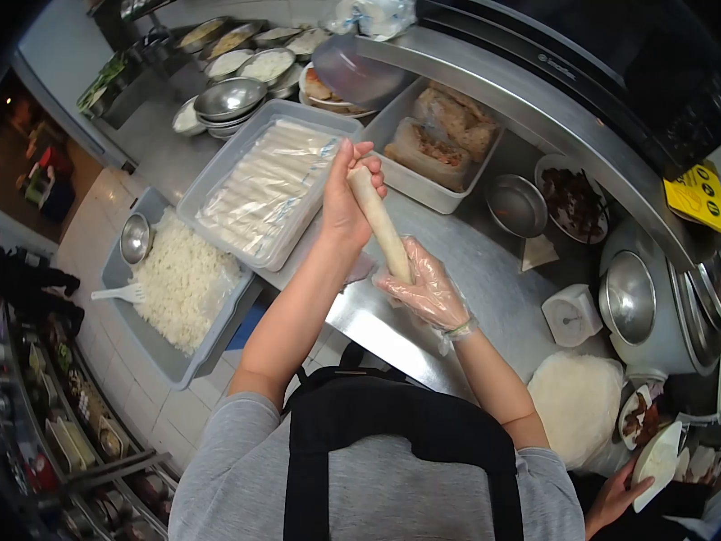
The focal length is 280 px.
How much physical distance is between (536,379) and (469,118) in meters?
0.592

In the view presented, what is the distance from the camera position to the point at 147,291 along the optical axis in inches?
27.77

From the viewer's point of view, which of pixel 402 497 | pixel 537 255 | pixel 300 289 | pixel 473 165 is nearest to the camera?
pixel 402 497

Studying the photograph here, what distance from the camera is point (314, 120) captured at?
0.591m

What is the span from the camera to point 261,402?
0.817ft

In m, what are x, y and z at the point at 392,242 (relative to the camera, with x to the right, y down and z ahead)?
(0.037, -0.033, 0.324)

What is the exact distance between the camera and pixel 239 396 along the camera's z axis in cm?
24.8

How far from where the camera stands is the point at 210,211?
51.2 centimetres

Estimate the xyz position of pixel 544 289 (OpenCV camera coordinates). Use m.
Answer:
(0.393, 0.038, 0.501)

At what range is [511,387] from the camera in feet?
0.973

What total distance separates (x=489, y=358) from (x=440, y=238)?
11.41 inches

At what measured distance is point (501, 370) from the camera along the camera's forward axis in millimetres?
310

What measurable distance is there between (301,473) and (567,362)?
21.89 inches

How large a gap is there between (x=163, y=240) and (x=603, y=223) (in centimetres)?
127.9

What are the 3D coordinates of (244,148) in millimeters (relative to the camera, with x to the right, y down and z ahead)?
(-266, -278, 550)

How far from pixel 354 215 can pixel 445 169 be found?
31.6 centimetres

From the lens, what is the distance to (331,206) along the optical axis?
0.279 m

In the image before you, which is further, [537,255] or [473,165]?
[473,165]

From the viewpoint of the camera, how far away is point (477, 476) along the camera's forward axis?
17.1 cm

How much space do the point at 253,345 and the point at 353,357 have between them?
966 millimetres

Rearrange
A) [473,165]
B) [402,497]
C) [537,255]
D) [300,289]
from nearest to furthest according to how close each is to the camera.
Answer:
[402,497]
[300,289]
[537,255]
[473,165]

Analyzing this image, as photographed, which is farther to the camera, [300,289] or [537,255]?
[537,255]
